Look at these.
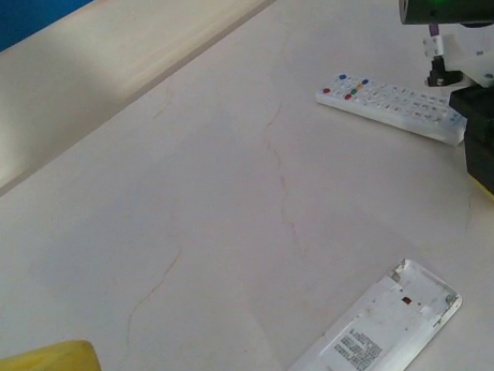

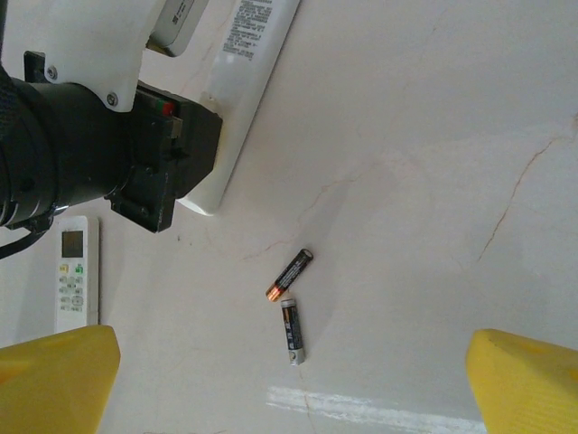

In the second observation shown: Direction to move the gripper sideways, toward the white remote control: left.
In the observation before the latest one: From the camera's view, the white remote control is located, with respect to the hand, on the right.
